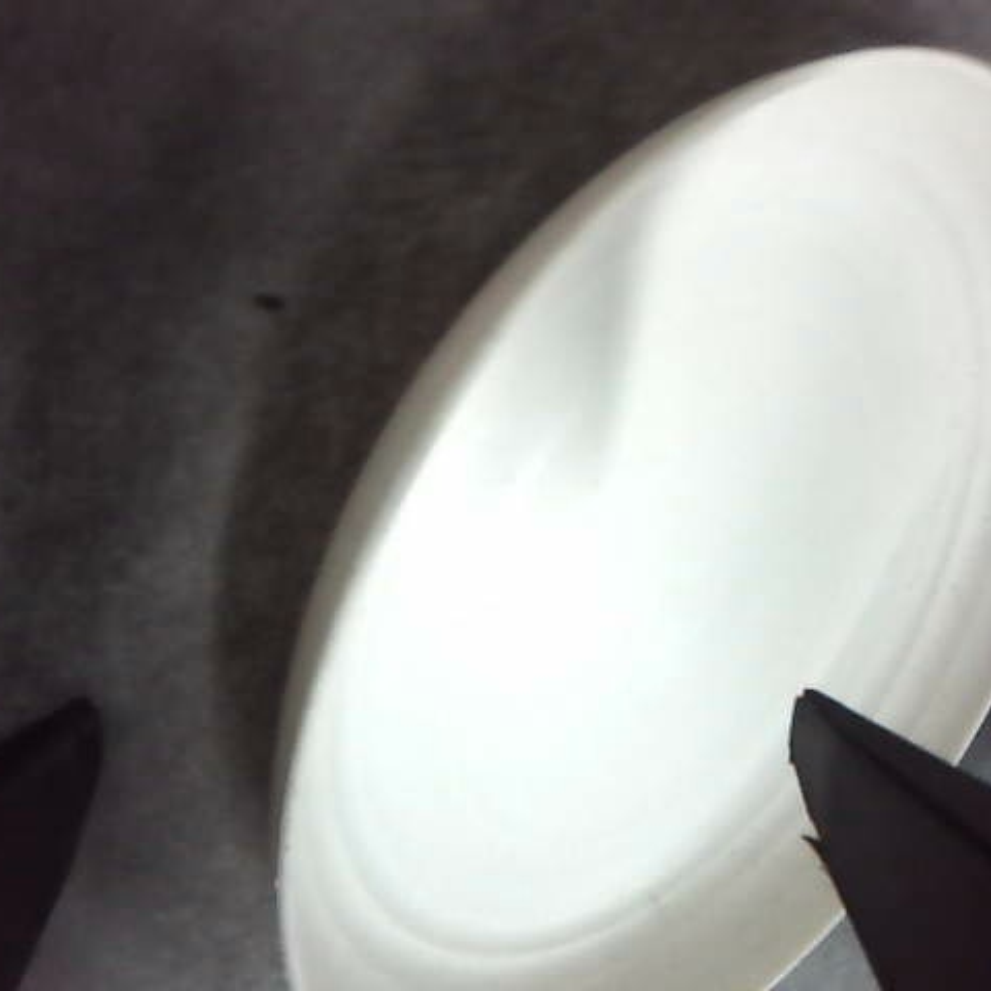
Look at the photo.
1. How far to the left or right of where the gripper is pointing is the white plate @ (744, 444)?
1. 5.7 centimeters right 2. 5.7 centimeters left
1
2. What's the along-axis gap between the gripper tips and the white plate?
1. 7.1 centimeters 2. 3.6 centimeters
1
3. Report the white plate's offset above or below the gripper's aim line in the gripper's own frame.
1.6 centimeters up
